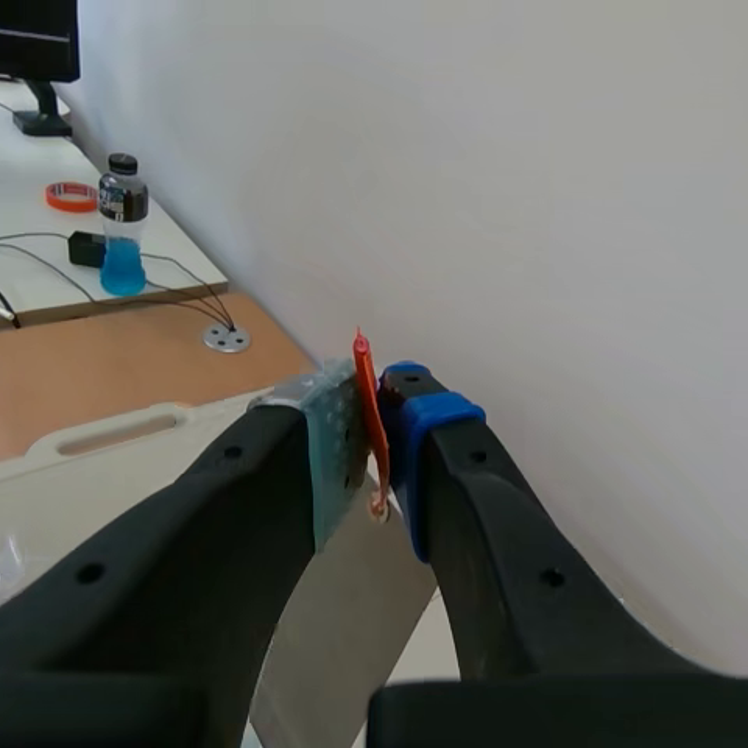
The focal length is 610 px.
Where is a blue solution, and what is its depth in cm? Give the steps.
Position in the image: (123, 279)
Opposite edges: (123, 237), (123, 295)
Apparent span = 295 - 237 = 58 px
Physical span ≈ 9.4 cm
Distance = focal length · physical span / apparent span = 610 · 9.4 / 58 = 98.9 cm
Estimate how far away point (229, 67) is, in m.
0.99
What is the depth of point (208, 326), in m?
1.01
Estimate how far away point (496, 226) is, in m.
0.69
